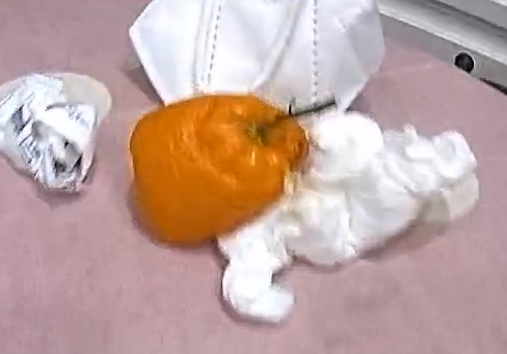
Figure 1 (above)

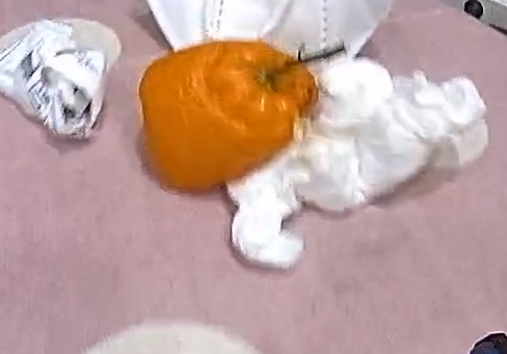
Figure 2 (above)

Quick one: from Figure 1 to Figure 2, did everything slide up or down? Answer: up
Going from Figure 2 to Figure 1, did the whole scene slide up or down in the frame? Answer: down
